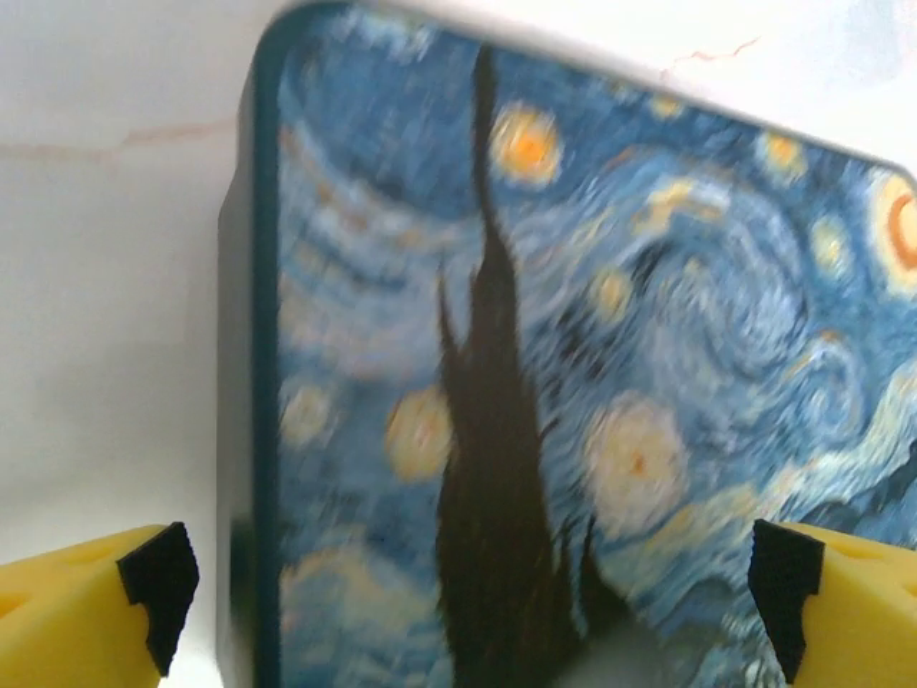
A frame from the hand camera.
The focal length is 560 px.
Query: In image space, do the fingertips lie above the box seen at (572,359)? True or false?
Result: false
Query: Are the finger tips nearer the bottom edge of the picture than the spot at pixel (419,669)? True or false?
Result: false
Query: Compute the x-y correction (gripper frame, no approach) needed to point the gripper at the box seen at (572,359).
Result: 17mm right and 29mm up
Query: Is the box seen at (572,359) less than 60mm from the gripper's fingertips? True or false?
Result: true
